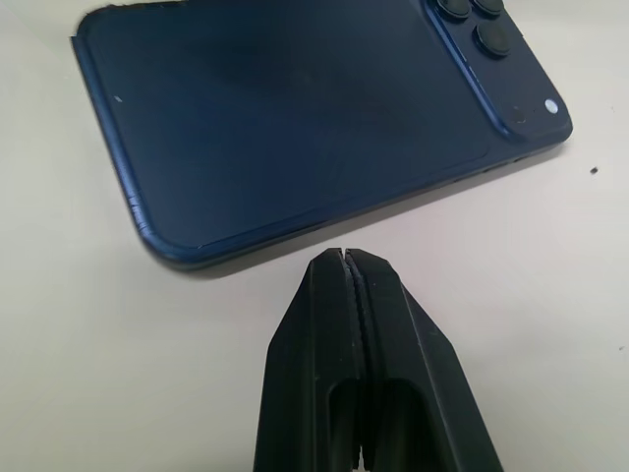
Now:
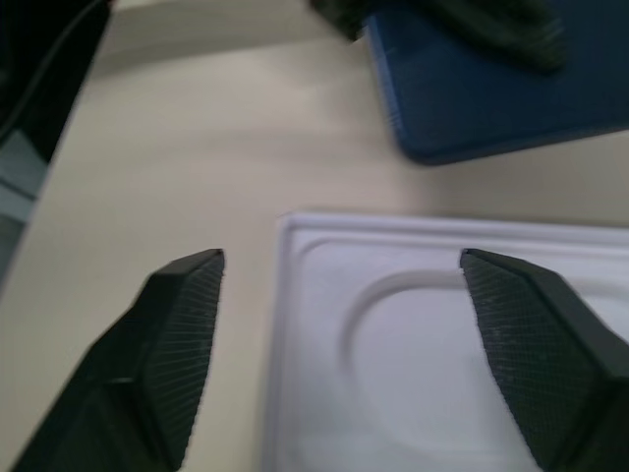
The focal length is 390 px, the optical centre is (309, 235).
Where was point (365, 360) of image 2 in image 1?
out of view
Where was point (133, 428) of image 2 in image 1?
on the gripper
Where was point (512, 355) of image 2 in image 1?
on the gripper
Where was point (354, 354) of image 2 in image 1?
out of view
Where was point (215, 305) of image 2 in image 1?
on the gripper
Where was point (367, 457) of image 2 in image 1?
out of view
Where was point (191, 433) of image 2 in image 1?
on the gripper
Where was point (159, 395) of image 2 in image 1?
on the gripper
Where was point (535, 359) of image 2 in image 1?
on the gripper
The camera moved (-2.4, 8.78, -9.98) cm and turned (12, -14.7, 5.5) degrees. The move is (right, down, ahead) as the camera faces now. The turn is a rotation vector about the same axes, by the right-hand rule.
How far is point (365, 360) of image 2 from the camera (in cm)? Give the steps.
Match in image 1: out of view, so can't triangulate
Estimated depth ≈ 14.3 cm
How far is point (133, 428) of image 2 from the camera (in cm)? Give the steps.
Match in image 1: it moves with the camera, so can't triangulate
Estimated depth ≈ 6.1 cm
